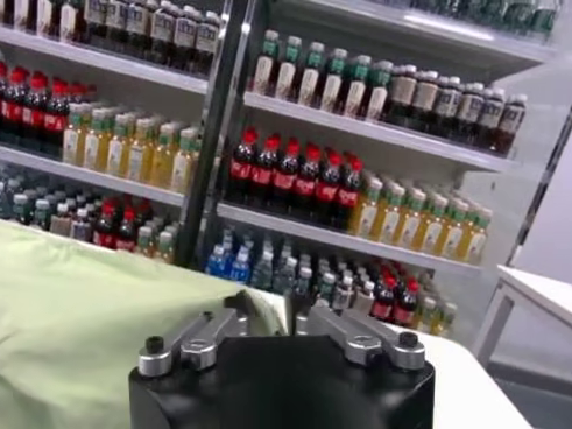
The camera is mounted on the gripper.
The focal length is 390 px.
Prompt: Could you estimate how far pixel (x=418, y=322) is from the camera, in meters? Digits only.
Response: 1.303

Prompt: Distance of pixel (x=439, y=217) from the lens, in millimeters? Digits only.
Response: 1267

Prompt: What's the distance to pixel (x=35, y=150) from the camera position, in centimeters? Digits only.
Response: 119.4

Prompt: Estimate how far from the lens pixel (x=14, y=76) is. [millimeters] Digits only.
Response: 1166

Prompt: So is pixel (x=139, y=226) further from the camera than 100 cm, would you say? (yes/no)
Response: yes

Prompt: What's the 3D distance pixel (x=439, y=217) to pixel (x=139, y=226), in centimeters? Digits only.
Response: 99.0

